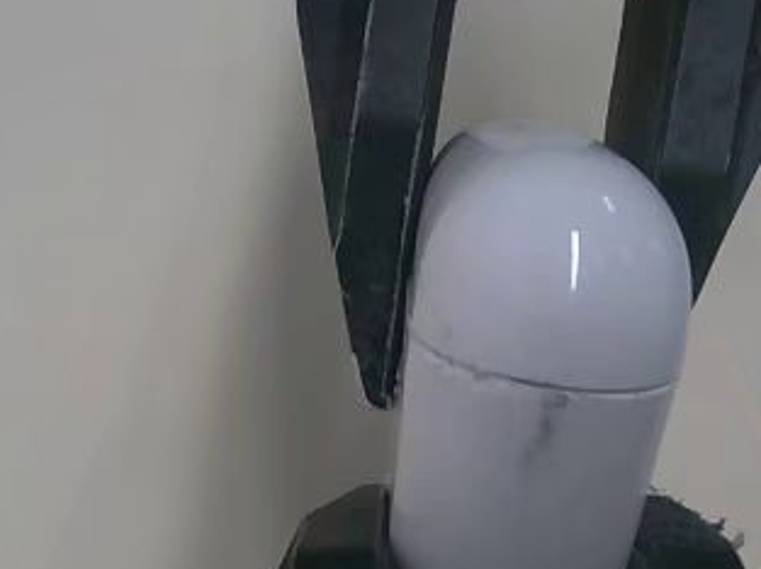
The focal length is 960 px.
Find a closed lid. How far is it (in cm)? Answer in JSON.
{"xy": [548, 251], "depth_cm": 6.6}
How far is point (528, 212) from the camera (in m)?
0.067
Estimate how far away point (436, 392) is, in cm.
7.0
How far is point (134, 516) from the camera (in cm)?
18.8
